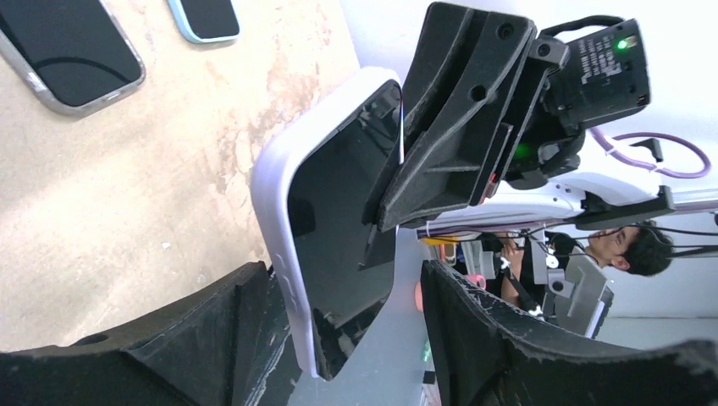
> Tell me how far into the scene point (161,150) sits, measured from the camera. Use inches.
11.3 in
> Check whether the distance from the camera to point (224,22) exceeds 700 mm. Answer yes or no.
No
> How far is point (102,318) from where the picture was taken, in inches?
9.2 in
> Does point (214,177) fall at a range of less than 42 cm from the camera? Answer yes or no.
Yes
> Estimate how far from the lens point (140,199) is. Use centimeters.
26.5 cm
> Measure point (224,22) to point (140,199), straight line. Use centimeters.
19.6 cm
